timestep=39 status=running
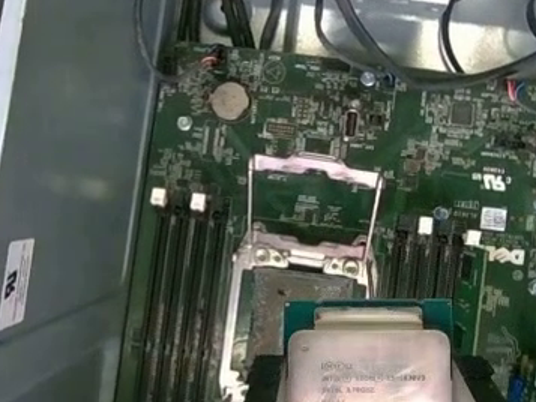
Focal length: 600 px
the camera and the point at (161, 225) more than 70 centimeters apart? no
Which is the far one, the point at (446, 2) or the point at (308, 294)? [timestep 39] That's the point at (308, 294).
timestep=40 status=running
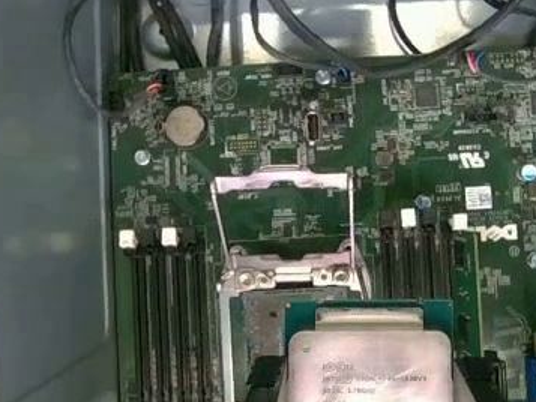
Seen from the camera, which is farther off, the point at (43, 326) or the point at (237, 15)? The point at (237, 15) is further.
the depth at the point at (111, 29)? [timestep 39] Its depth is about 26.2 centimeters.
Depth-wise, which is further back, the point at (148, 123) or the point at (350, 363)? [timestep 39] I'd go with the point at (148, 123).
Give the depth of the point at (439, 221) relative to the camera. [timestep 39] Looks like 29.2 centimeters.
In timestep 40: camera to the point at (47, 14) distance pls That's 25.7 centimeters.
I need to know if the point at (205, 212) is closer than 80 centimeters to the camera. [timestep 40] yes
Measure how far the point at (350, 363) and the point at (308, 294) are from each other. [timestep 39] Looks like 15.6 centimeters.
